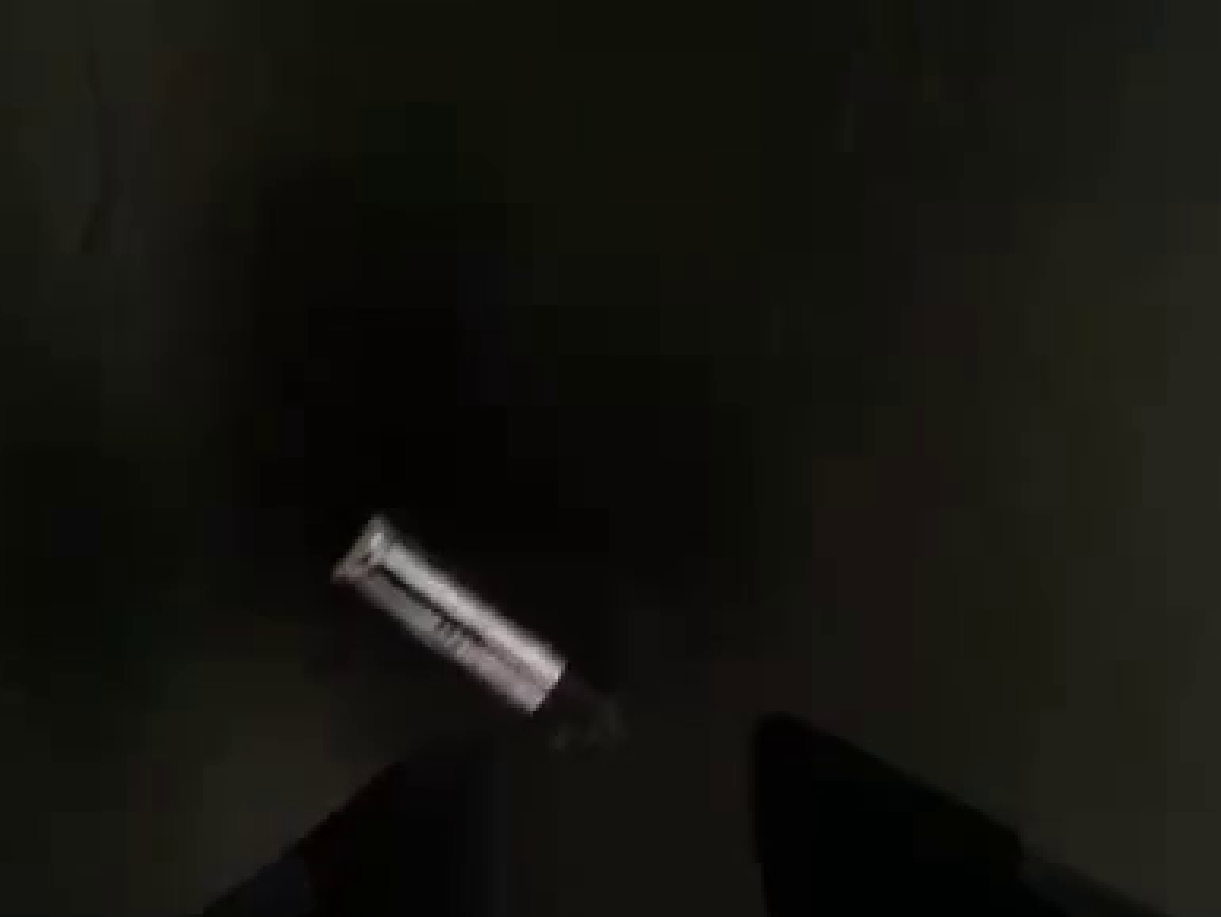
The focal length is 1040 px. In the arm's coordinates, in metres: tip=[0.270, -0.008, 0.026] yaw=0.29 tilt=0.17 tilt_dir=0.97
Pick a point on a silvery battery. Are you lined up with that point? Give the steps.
Silvery battery: pixel (391, 572)
Spot straight below the gripper: (566, 653)
Error right in the picture ≈ -0.023 m
Error up in the picture ≈ 0.012 m
Picture right, in the arm's axes = (cos(yaw), sin(yaw)) = (cos(0.29), sin(0.29)) = (0.958, 0.286)
Picture up, in the arm's axes = (-sin(yaw), cos(yaw)) = (-0.286, 0.958)
Move = error right × picture right + error up × picture up = -0.023 × (0.958, 0.286) + 0.012 × (-0.286, 0.958) = (-0.025, 0.005) m
Goal = tip + move = (0.270, -0.008) + (-0.025, 0.005) = (0.245, -0.003) m
Distance to move = √((-0.025)² + 0.005²) = 0.025 m
Lined up (within 0.02 m)? 0.025 ≥ 0.02, so no
